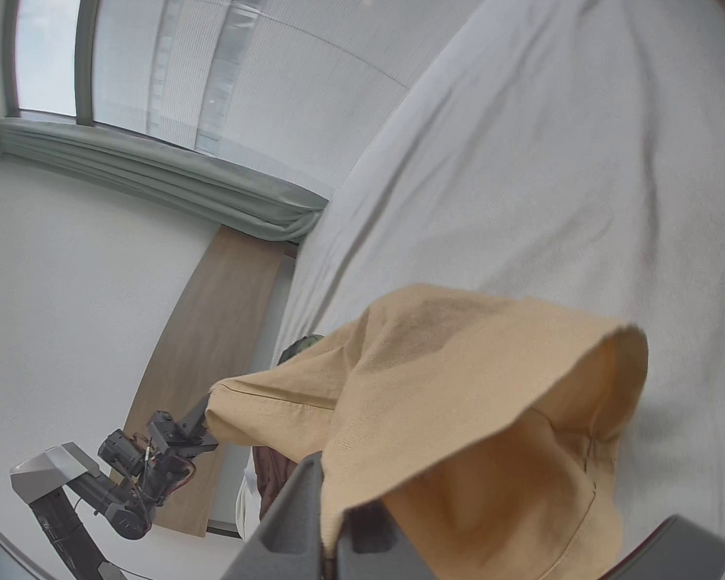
Operator: Say the depth of the point at column 112, row 272.
Robot: It's 84.9 centimeters away.
Operator: Tell me the distance between the point at column 112, row 272 and the point at column 238, row 232.
Robot: My estimate is 69.5 centimeters.
Operator: Camera distance of the point at column 322, row 95?
Robot: It's roughly 98.3 centimeters from the lens.
